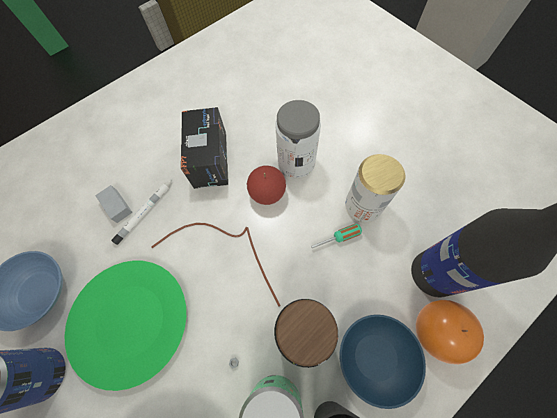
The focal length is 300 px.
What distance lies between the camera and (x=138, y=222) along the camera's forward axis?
546mm

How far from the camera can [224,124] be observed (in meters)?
0.621

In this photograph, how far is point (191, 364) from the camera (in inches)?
17.93

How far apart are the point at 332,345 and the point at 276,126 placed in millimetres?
318

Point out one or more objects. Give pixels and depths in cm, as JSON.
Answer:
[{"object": "marker", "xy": [141, 212], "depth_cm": 53.9}, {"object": "bowl", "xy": [382, 361], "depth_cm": 44.3}, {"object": "jar", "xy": [306, 333], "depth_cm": 34.9}]

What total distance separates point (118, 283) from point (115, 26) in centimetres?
215.4

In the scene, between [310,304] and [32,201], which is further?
[32,201]

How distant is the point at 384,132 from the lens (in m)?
0.599

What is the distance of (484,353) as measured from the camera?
44.6 centimetres

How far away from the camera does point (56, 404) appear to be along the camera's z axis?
0.442 meters

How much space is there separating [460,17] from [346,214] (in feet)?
4.685

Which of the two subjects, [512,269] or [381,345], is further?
[381,345]

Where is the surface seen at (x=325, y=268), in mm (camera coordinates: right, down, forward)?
(78, 99, 502)

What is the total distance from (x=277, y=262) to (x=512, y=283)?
1.240ft

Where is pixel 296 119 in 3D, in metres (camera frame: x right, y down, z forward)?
(0.028, -0.134, 0.453)

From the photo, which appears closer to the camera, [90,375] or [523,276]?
[523,276]

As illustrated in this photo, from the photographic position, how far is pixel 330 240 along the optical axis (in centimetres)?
50.7

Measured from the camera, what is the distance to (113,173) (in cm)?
58.6
